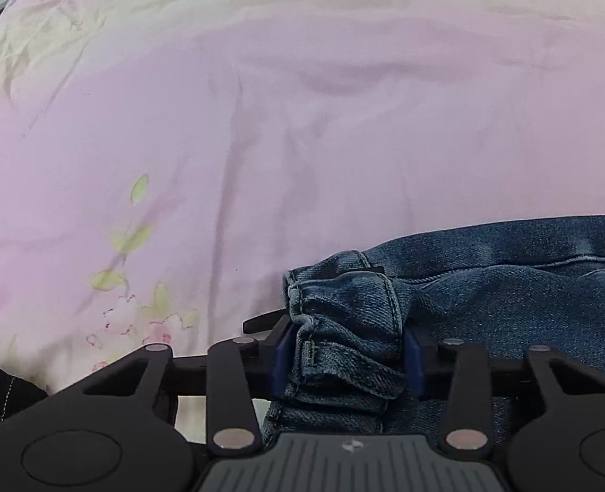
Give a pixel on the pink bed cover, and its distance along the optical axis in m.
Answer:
(349, 88), 0.259 m

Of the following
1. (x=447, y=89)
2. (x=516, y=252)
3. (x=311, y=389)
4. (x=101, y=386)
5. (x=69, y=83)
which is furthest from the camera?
(x=69, y=83)

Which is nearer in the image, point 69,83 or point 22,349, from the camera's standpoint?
point 22,349

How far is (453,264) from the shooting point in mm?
164

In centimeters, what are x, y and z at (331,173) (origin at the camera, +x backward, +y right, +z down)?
(-23.3, 1.7, -4.3)

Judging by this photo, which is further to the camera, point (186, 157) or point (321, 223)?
point (186, 157)

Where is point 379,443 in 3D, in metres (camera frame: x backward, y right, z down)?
(-0.062, 0.013, 0.035)

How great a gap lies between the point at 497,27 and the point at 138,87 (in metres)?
0.315

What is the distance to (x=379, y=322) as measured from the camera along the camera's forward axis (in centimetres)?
13.9

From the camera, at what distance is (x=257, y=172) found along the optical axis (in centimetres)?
24.2

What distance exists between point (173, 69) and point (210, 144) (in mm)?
104

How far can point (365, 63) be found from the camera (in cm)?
26.7

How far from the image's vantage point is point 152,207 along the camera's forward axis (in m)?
0.244

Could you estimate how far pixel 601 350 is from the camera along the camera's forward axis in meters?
0.140

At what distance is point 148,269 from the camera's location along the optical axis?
8.88 inches

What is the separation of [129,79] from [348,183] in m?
0.232

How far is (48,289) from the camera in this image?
0.235 meters

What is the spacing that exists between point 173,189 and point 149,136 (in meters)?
0.060
